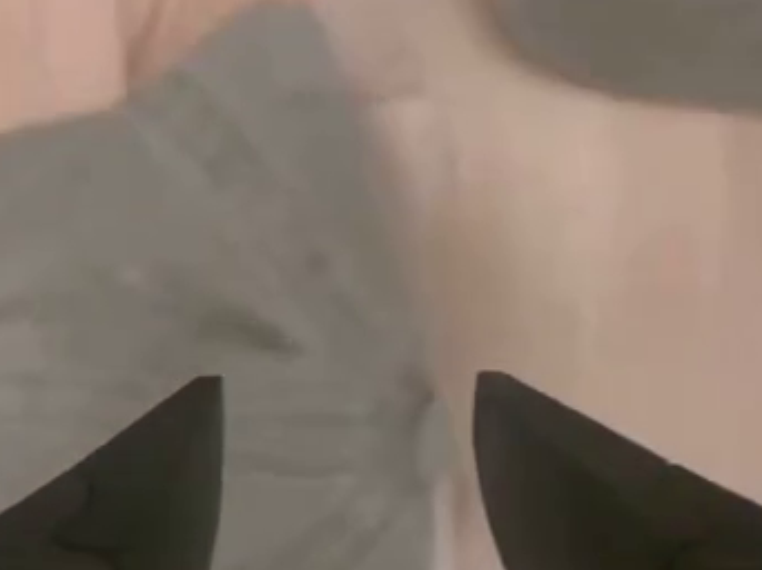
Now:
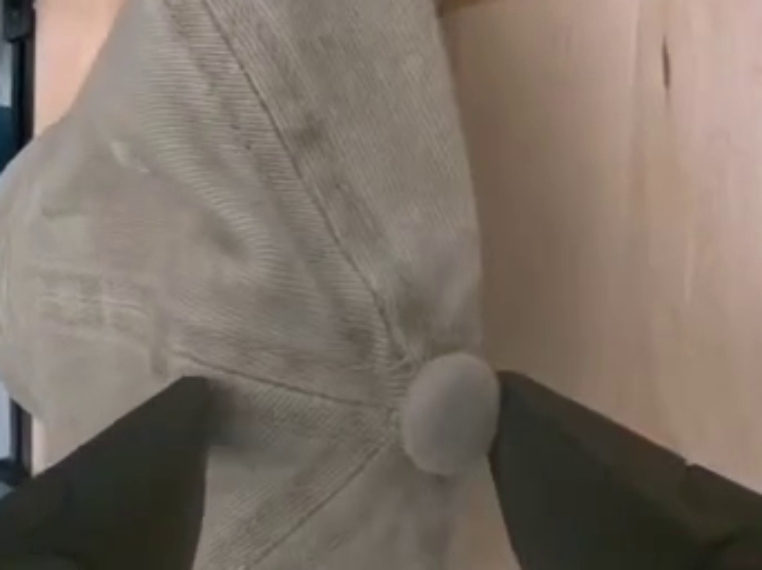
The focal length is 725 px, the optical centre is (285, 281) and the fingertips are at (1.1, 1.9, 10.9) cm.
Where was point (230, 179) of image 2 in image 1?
[263, 279]
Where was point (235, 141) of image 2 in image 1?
[266, 263]
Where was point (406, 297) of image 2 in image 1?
[404, 364]
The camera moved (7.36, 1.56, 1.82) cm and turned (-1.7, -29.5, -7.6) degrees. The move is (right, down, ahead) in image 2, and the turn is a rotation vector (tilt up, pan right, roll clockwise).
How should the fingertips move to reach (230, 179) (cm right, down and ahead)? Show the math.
Match in image 1: (263, 279)
Lens distortion: small
Corrected for the turn = (263, 279) rotated by (1.7, 29.5, 7.6) degrees = (668, 280)
Parallax in x = 668 - 230 = 438 px
Pixels from centre = 668 - 285 = 383 px
Depth = (focal length × move right - pixels from centre × move ahead) / parallax = (725 × 7.36 - 383 × 1.82) / 438 = (5336 - 697.06) / 438 = 4638.94 / 438 = 10.6 cm
Right of the camera = (x - centre x) × depth / focal length = (230 - 285) × 10.6 / 725 = -0.8 cm
Down from the camera = (y - centre y) × depth / focal length = (179 - 281) × 10.6 / 725 = -1.5 cm
From the fingertips = (right, down, depth) - fingertips = (-0.8, -1.5, 10.6) - (1.1, 1.9, 10.9) = (-1.9, -3.4, -0.3) cm
Between the fingers? no
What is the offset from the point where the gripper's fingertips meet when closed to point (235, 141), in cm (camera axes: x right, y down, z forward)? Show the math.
Match in image 1: (266, 263)
Lens distortion: small
Corrected for the turn = (266, 263) rotated by (1.7, 29.5, 7.6) degrees = (674, 262)
Parallax in x = 674 - 235 = 439 px
Pixels from centre = 674 - 285 = 389 px
Depth = (focal length × move right - pixels from centre × move ahead) / parallax = (725 × 7.36 - 389 × 1.82) / 439 = (5336 - 707.98) / 439 = 4628.02 / 439 = 10.5 cm
Right of the camera = (x - centre x) × depth / focal length = (235 - 285) × 10.5 / 725 = -0.7 cm
Down from the camera = (y - centre y) × depth / focal length = (141 - 281) × 10.5 / 725 = -2.0 cm
From the fingertips = (right, down, depth) - fingertips = (-0.7, -2.0, 10.5) - (1.1, 1.9, 10.9) = (-1.8, -3.9, -0.4) cm
Between the fingers? no
